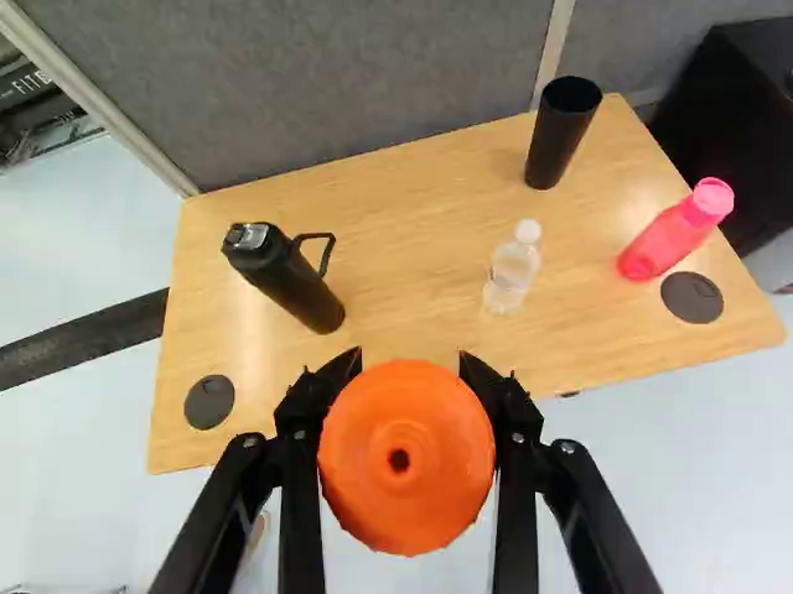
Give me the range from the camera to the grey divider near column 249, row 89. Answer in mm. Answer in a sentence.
The estimated depth of the grey divider near column 249, row 89 from the camera is 565 millimetres.

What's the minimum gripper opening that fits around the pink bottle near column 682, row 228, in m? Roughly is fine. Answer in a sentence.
From the image, the width of the pink bottle near column 682, row 228 is estimated at 0.06 metres.

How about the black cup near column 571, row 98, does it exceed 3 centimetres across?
yep

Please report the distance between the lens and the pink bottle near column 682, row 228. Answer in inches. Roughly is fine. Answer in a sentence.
Along the camera's viewing axis, the pink bottle near column 682, row 228 is 15 inches out.

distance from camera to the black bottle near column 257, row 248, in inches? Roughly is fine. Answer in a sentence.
The camera sees the black bottle near column 257, row 248 at a depth of 13 inches.

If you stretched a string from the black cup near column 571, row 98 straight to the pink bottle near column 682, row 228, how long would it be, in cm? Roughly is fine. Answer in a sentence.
A string stretched from the black cup near column 571, row 98 to the pink bottle near column 682, row 228 would measure 28 centimetres.

